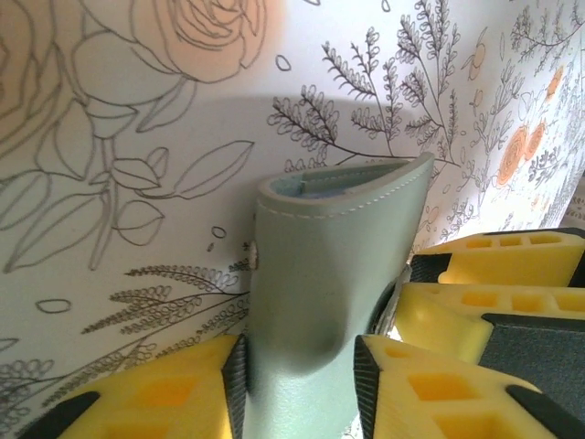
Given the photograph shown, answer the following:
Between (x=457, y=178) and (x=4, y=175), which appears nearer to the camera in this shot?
(x=4, y=175)

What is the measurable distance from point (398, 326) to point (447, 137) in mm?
80

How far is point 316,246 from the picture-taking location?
0.077m

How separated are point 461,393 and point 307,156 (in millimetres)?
63

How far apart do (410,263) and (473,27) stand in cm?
9.4

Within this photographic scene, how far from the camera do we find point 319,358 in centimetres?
9.2

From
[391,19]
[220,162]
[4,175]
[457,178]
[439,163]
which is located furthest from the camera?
[457,178]

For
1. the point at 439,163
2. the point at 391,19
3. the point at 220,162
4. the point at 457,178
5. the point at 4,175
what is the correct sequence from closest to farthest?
1. the point at 4,175
2. the point at 220,162
3. the point at 391,19
4. the point at 439,163
5. the point at 457,178

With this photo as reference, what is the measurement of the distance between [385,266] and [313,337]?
31 millimetres

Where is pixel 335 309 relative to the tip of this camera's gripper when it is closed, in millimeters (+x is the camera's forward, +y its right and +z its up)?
(-5, 8, 12)

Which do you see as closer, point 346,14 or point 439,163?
point 346,14

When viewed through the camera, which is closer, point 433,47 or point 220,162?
point 220,162

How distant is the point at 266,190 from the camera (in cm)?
7.9

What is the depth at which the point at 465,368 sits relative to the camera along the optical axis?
69 mm

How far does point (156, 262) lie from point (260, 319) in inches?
1.11

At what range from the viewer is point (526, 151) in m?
0.240

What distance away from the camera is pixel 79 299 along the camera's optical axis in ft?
0.217

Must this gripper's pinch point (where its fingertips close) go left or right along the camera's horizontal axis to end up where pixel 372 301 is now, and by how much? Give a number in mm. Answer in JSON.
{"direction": "right", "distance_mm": 21}

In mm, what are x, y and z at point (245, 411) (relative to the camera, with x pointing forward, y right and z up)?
(99, -14, -53)

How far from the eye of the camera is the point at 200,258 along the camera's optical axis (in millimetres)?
82

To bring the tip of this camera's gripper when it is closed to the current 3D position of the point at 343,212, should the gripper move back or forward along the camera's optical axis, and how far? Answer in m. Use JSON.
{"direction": "back", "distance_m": 0.017}

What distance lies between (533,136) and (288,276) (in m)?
0.240

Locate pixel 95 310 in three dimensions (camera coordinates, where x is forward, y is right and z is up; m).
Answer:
(0.069, -0.039, -0.018)

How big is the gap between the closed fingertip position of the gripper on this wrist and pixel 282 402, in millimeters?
15

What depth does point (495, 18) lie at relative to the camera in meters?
0.138

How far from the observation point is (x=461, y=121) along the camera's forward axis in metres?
0.152

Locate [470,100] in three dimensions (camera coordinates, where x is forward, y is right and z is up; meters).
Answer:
(0.150, 0.074, 0.051)
